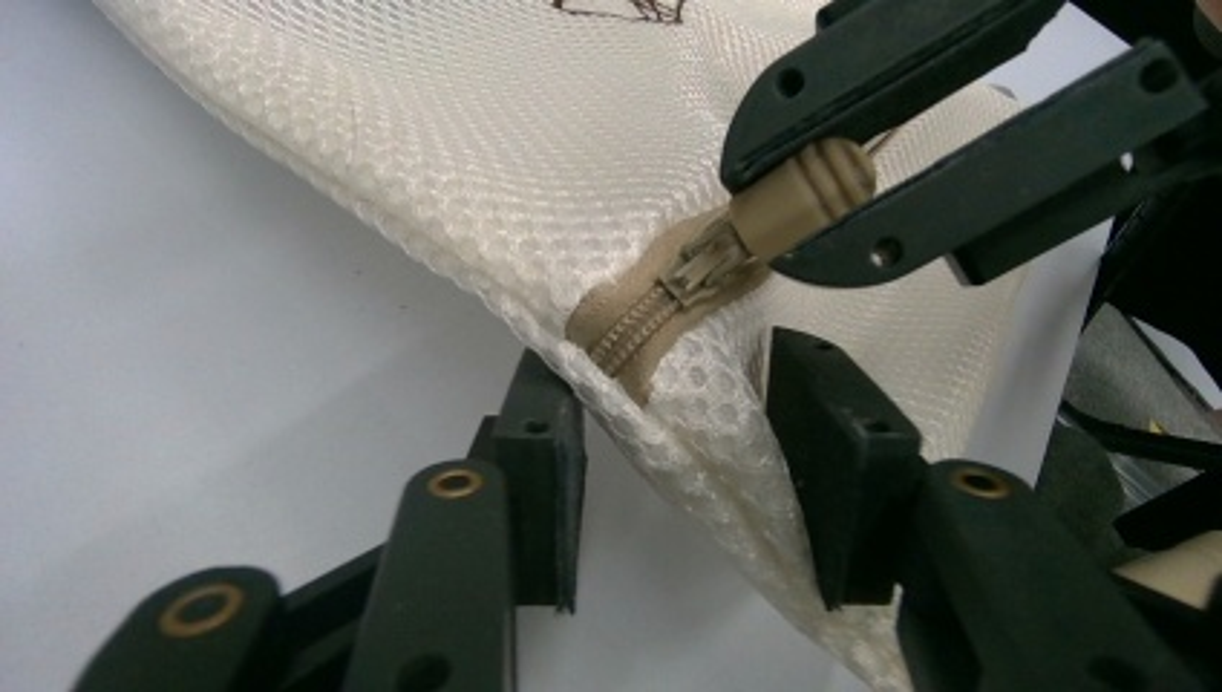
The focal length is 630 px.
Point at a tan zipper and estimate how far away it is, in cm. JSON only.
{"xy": [684, 286], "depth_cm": 8.1}
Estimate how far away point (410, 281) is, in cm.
14.1
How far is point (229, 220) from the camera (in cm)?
13.4
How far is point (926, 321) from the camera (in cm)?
18.1
